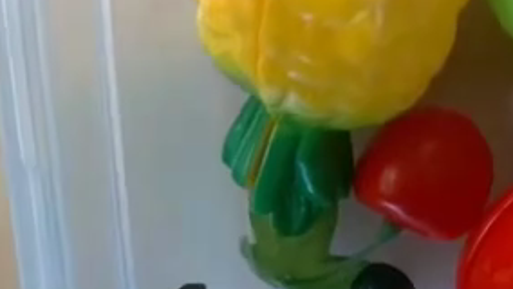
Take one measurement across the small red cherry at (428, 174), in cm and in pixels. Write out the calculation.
Physical size ≈ 2.4 cm
Endpoints: (394, 224), (468, 117)
Size in pixels = sqrt((468 - 394)^2 + (224 - 117)^2) = 130 px
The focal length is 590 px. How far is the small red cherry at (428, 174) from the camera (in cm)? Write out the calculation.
Distance = focal length * physical size / size in pixels = 590 * 2.4 / 130 = 10.9 cm
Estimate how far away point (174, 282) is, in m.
0.15
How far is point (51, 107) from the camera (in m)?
0.15
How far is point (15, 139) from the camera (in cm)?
15.6
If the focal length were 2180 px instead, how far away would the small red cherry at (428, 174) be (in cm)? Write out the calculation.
Distance = focal length * physical size / size in pixels = 2180 * 2.4 / 130 = 40.2 cm
